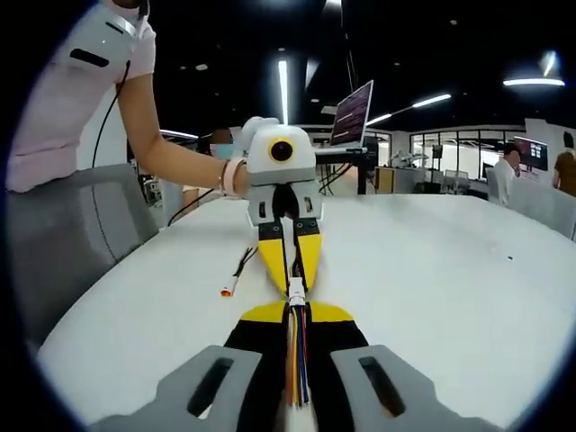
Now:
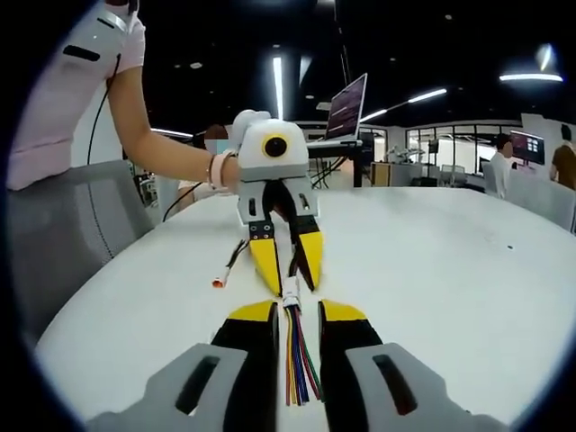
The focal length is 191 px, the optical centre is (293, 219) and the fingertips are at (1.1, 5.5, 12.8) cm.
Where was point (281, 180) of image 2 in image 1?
[288, 184]
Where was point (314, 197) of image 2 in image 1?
[319, 201]
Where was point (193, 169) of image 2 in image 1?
[206, 177]
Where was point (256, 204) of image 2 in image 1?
[266, 207]
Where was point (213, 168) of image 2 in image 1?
[226, 176]
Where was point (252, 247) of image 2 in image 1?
[261, 248]
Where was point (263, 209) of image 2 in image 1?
[273, 212]
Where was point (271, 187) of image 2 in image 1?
[280, 192]
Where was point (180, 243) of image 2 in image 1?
[187, 248]
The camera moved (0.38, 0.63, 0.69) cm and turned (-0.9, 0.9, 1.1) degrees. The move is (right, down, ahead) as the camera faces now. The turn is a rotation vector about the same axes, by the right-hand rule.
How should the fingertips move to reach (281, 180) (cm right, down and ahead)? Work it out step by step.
Match in image 1: (288, 184)
Lens distortion: small
Without the rotation = (288, 184) rotated by (0.9, -0.9, -1.1) degrees = (284, 181)
Parallax in x = 284 − 281 = 3 px, too small to triangulate
Estimated depth ≈ 21.8 cm
Right of the camera ≈ -1.4 cm
Down from the camera ≈ -4.6 cm
From the fingertips = (right, down, depth) − fingertips = (-1.4, -4.6, 21.8) − (1.1, 5.5, 12.8) = (-2.5, -10.1, 9.0) cm
Would closing now pinch that exact spot? no
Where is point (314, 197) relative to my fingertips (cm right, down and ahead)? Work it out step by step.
Match in image 1: (319, 201)
Lens distortion: small
Without the rotation = (319, 201) rotated by (0.9, -0.9, -1.1) degrees = (316, 198)
Parallax in x = 316 − 314 = 2 px, too small to triangulate
Estimated depth ≈ 20.6 cm
Right of the camera = (x − centre x) × depth ÷ focal length = (314 − 293) × 20.6 ÷ 191 = 2.3 cm
Down from the camera = (y − centre y) × depth ÷ focal length = (197 − 219) × 20.6 ÷ 191 = -2.4 cm
From the fingertips = (right, down, depth) − fingertips = (2.3, -2.4, 20.6) − (1.1, 5.5, 12.8) = (1.2, -7.9, 7.8) cm
Would closing now pinch that exact spot? no
